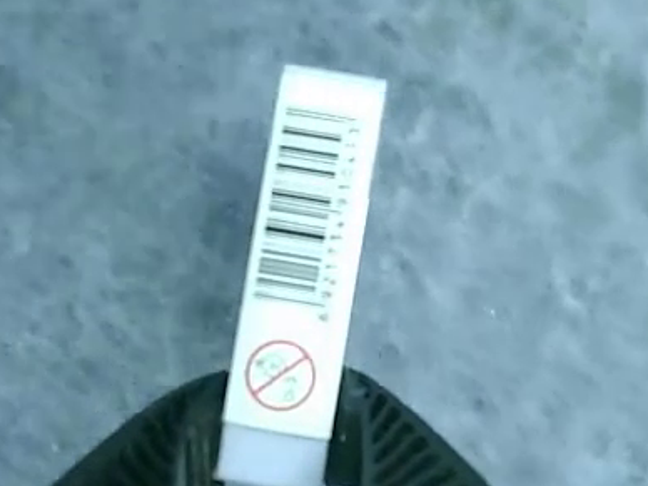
dist the barcode at (303,269) to the spot at (109,152): 5.2 centimeters
camera-nearest of the barcode at (303,269) and the spot at (450,303): The barcode at (303,269)
the spot at (37,251) depth (from camera): 14.6 centimeters
estimated depth of the spot at (551,114): 14.5 centimeters
lens-to-spot at (418,126) distance: 14.4 centimeters
the spot at (109,152) distance to camera: 14.4 centimeters
Distance (the spot at (37,251), the spot at (418,126)): 7.7 centimeters
camera range to the spot at (548,157): 14.6 centimeters
